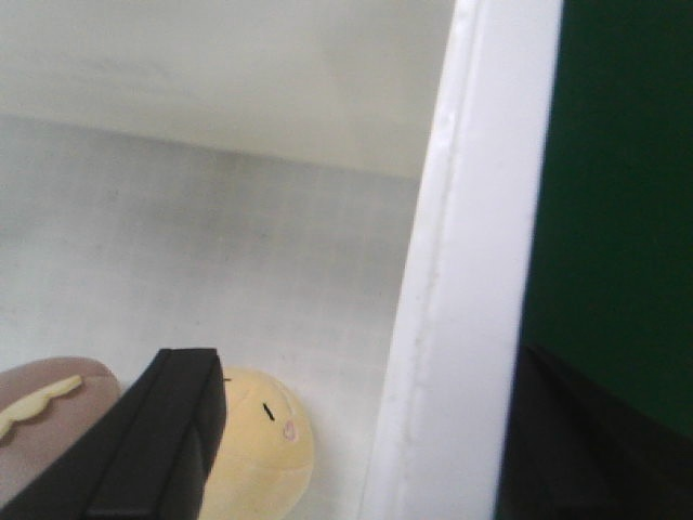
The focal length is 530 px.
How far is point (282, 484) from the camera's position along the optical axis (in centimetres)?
23.9

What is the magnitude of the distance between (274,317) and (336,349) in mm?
40

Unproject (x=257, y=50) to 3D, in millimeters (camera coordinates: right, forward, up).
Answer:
(-34, 208, 74)

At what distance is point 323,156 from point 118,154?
138 mm

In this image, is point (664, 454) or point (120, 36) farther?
point (120, 36)

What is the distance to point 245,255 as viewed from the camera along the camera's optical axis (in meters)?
0.320

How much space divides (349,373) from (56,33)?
0.216 meters

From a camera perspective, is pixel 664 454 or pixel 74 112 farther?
pixel 74 112

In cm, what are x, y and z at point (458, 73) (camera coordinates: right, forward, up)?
(2.0, 9.6, 3.0)

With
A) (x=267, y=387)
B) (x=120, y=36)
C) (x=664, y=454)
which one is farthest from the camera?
(x=267, y=387)

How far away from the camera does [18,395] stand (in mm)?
255

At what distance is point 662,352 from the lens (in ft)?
1.101

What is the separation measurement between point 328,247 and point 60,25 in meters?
0.168

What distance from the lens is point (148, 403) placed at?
9.3cm

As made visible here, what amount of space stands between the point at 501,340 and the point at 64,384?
24.6 centimetres

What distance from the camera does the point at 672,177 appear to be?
35.5cm

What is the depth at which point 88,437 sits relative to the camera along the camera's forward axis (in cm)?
8.4

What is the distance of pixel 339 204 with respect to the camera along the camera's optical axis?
31.7cm

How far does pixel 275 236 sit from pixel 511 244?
241 mm

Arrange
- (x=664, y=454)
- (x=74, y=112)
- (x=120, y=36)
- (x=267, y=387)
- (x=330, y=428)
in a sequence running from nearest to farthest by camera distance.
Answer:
(x=664, y=454) < (x=120, y=36) < (x=267, y=387) < (x=330, y=428) < (x=74, y=112)

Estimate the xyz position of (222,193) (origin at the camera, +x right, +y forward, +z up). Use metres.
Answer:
(-0.076, 0.329, 0.030)

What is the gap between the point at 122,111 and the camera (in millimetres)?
312

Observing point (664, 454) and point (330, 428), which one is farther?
point (330, 428)
